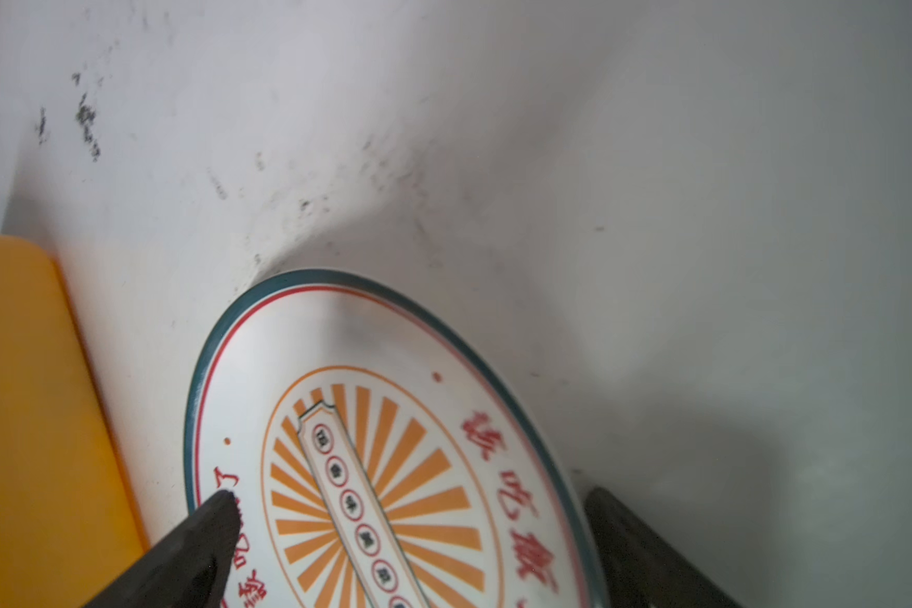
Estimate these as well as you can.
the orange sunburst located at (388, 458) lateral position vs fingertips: left: 0.8 centimetres
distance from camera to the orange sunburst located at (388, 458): 11.9 centimetres
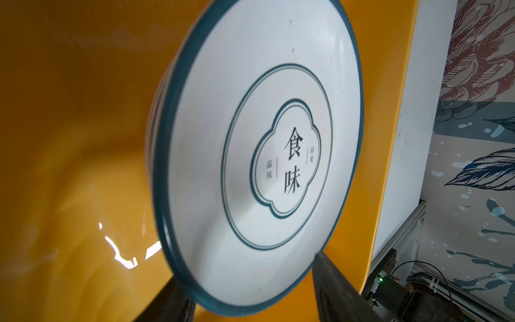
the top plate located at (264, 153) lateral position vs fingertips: right: 0.5 centimetres
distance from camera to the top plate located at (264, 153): 11.2 centimetres
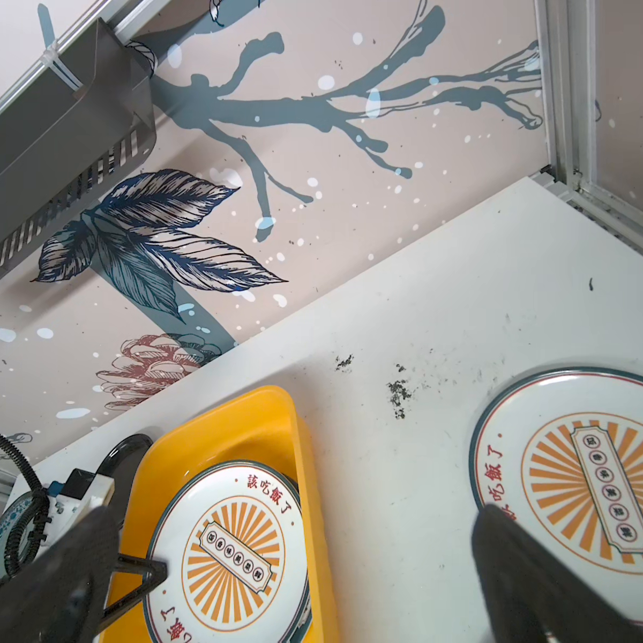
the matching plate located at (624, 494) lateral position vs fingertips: right: 25.3 centimetres
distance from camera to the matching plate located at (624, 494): 27.8 centimetres
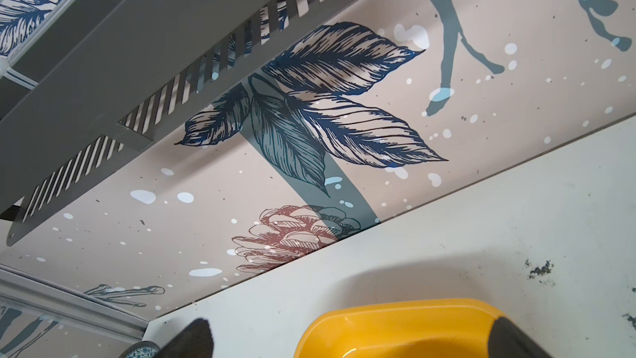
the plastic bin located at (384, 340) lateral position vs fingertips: right: 4.0 centimetres
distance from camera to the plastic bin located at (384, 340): 34.1 centimetres
